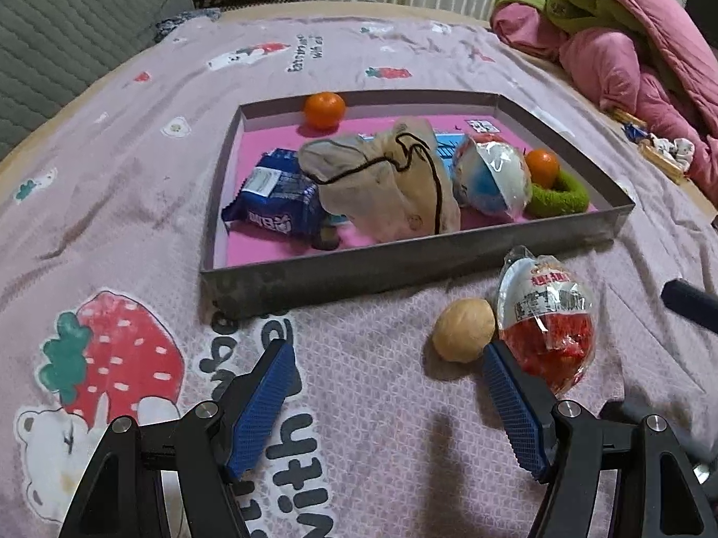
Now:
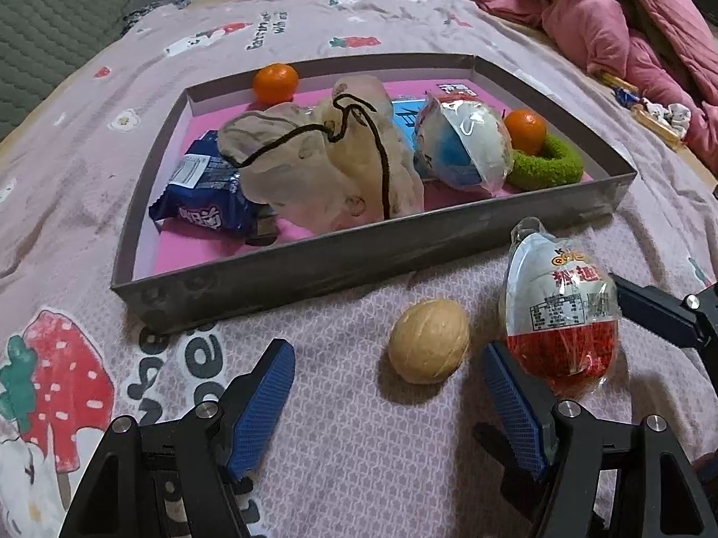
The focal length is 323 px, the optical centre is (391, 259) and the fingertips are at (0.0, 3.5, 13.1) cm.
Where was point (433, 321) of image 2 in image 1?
[471, 312]
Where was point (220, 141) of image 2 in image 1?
[299, 161]
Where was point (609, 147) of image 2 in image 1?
[612, 182]
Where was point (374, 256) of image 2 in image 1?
[423, 262]
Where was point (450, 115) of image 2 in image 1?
[484, 154]
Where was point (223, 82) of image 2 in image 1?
[275, 103]
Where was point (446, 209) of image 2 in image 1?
[478, 229]
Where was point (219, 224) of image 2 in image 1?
[289, 230]
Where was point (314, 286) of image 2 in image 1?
[374, 284]
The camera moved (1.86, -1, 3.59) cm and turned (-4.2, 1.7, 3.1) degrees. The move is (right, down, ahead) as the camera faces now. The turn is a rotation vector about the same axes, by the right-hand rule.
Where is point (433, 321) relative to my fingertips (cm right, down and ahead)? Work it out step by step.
Same point in image 1: (471, 312)
Lens distortion: small
With the camera's turn undone = (471, 312) rotated by (4.2, -1.7, -3.1) degrees = (462, 284)
Disparity in y = 284 - 321 = -37 px
Pixels from centre = 284 - 259 = 25 px
Depth = (focal length × move down - pixels from centre × move ahead) / disparity = (323 × (-1) - 25 × 3.59) / (-37) = (-323 - 89.75) / (-37) = -412.75 / (-37) = 11.2 cm
Right of the camera = (x - centre x) × depth / focal length = (433 - 391) × 11.2 / 323 = 1.5 cm
Down from the camera = (y - centre y) × depth / focal length = (321 - 259) × 11.2 / 323 = 2.1 cm
Offset = (right, down, depth) - fingertips = (1.5, 2.1, 11.2) - (0.0, 3.5, 13.1) = (1.5, -1.4, -1.9) cm
Between the fingers? maybe
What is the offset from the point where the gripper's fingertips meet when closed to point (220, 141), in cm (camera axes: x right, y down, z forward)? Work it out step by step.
Same point in image 1: (299, 161)
Lens distortion: too large to triangulate
Estimated depth ≈ 11.8 cm
Right of the camera ≈ -7.4 cm
Down from the camera ≈ -5.1 cm
Offset = (right, down, depth) - fingertips = (-7.4, -5.1, 11.8) - (0.0, 3.5, 13.1) = (-7.4, -8.6, -1.3) cm
Between the fingers? no
